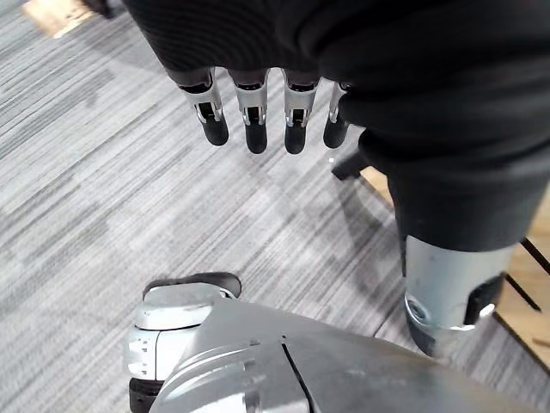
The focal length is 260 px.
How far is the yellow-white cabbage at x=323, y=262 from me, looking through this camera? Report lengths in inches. can't see any yellow-white cabbage
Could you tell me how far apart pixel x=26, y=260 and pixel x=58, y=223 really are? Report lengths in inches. 3.5
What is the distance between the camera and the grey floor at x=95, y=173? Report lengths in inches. 22.2
